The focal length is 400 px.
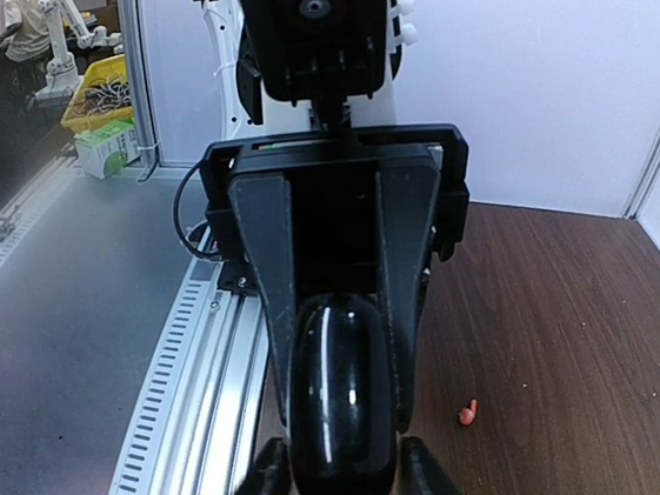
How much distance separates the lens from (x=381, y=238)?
111mm

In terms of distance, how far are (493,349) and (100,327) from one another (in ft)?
1.554

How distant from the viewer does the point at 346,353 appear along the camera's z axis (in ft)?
0.257

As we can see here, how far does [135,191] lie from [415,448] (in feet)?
2.259

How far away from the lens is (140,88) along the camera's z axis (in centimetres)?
60.9

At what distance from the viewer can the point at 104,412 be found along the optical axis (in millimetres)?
345

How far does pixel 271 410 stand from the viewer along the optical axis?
37.0cm

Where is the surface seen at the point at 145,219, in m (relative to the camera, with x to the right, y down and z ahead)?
(-0.295, -0.044, 0.591)

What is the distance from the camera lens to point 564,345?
0.437m

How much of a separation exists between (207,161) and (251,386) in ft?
0.997

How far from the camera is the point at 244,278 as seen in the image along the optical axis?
0.484 m

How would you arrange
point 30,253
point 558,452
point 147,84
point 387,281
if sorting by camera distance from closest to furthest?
point 387,281, point 558,452, point 30,253, point 147,84

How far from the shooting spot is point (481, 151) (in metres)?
0.674

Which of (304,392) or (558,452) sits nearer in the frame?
(304,392)

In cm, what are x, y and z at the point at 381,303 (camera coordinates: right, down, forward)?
(1.3, 1.5, 10.3)

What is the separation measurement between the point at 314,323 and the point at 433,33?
1.973 feet

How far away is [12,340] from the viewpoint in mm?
392

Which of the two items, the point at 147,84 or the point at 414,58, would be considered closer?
the point at 414,58

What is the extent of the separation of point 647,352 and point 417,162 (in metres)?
0.542

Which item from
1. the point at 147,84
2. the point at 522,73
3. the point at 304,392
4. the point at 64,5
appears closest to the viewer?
the point at 304,392

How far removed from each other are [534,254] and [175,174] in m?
0.633

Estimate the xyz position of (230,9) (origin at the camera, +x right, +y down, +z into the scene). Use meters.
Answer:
(-0.109, -0.256, 0.370)

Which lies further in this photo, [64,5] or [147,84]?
[64,5]
